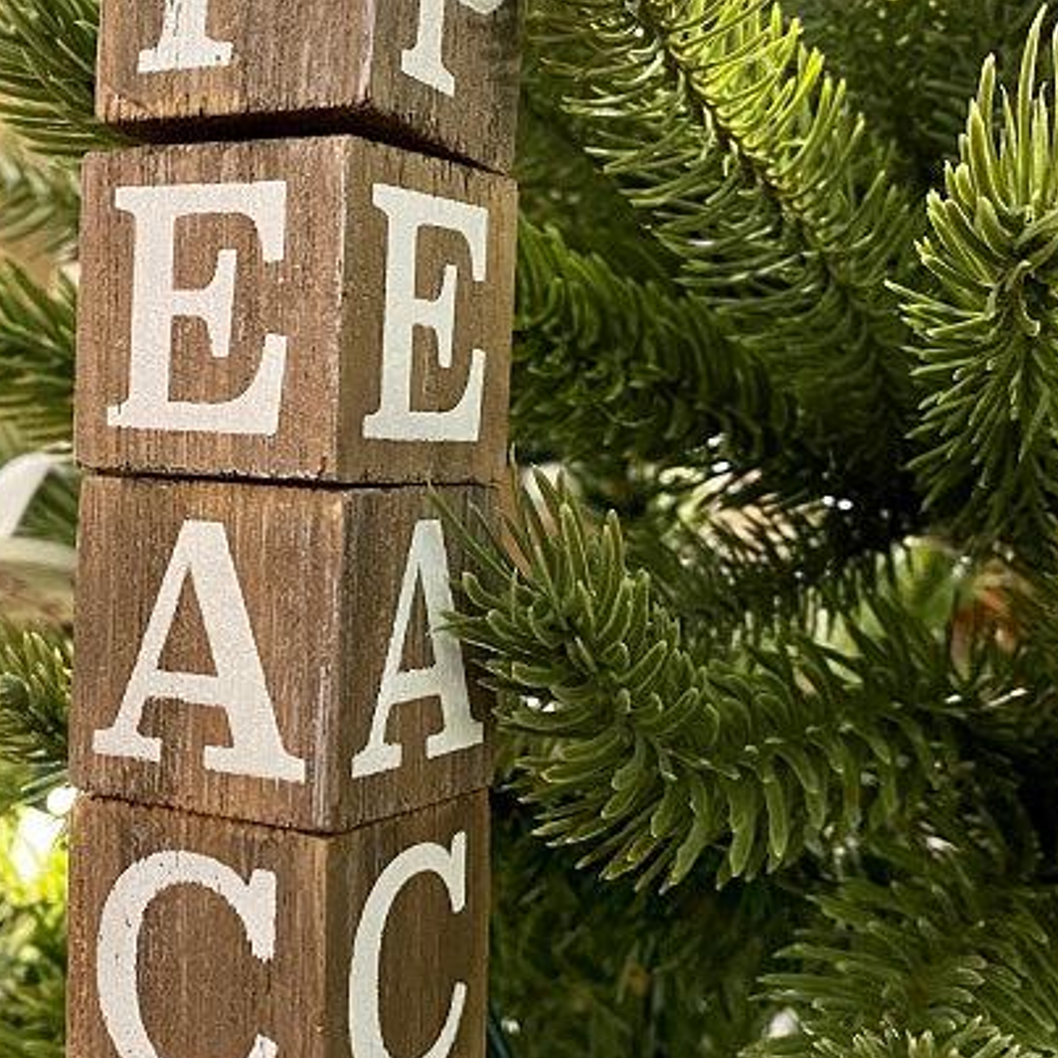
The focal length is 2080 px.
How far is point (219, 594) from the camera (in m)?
0.22
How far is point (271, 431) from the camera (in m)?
0.22
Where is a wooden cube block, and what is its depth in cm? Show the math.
Position in the image: (292, 313)
Opposite edges: (82, 303), (507, 318)
Size in the image = sqrt((507 - 82)^2 + (318 - 303)^2) = 425 px
Physical size: about 4.5 cm
Depth = focal length * physical size / size in the image = 2080 * 4.5 / 425 = 22.0 cm
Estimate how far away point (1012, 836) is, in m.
0.25
